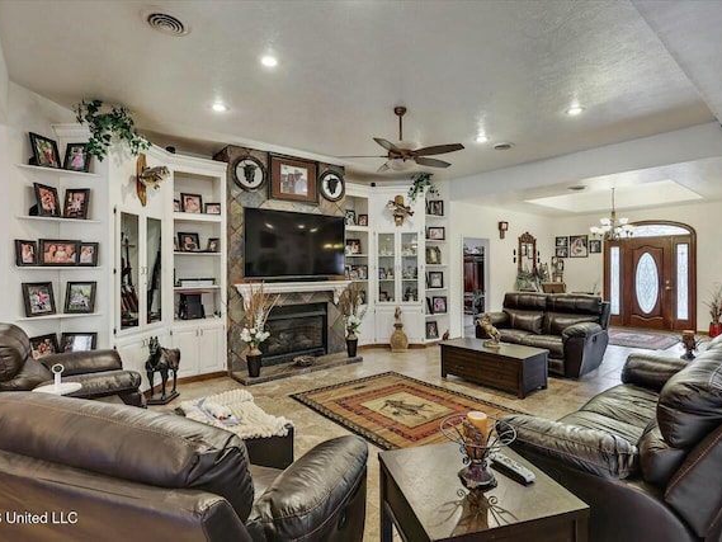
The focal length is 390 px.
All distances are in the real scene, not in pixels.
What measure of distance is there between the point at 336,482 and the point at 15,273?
11.9 feet

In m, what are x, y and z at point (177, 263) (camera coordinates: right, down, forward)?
(-2.35, -0.10, 5.14)

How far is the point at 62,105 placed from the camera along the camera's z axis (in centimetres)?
389

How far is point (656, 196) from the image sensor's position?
773cm

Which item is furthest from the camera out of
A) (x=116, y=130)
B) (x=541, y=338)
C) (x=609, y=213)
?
(x=609, y=213)

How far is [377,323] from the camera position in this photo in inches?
268

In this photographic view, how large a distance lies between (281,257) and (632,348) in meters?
5.84

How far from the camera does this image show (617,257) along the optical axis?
8848 mm

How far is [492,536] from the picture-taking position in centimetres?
121

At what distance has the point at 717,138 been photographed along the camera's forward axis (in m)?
4.18

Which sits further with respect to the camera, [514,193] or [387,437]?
[514,193]

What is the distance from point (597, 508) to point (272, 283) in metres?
4.45

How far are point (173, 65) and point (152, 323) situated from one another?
107 inches

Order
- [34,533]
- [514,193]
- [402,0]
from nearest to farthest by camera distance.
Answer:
[34,533]
[402,0]
[514,193]

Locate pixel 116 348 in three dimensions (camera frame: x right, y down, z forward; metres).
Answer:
(-2.39, 0.76, 3.94)

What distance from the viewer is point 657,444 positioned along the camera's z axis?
149 cm

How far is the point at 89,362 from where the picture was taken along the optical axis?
10.1 feet

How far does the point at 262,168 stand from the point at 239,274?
1.47m

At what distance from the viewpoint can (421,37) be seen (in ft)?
8.92

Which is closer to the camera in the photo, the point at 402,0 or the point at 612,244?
the point at 402,0

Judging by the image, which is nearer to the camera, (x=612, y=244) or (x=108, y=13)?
(x=108, y=13)

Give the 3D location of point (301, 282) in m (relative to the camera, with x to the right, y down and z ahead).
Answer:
(-0.84, 0.16, 5.64)

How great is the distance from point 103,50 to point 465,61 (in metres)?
2.68
